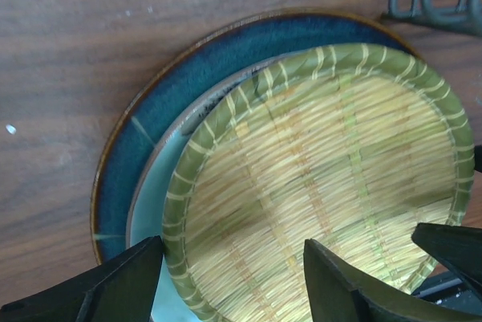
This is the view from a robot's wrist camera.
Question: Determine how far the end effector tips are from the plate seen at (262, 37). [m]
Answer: 0.092 m

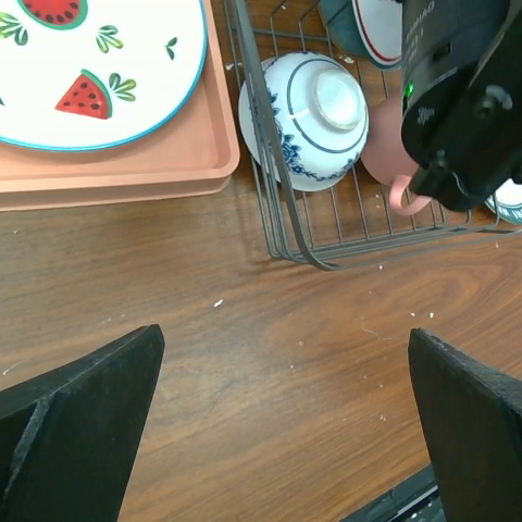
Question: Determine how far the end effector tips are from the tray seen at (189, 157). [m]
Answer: 0.224 m

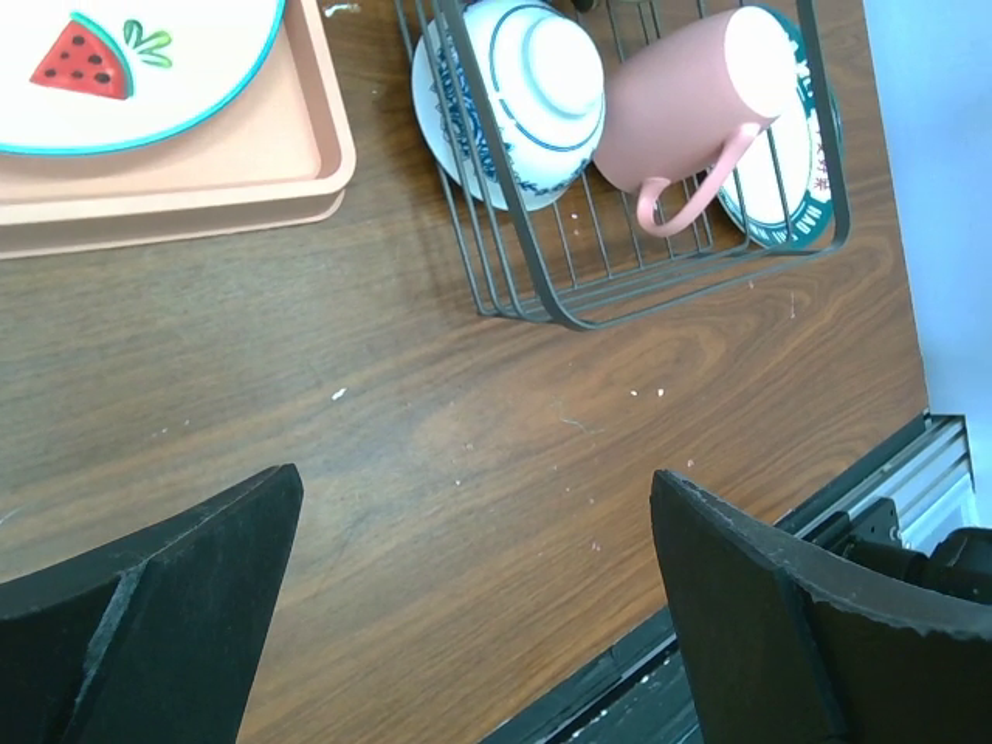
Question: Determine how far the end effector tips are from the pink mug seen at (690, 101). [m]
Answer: 0.271 m

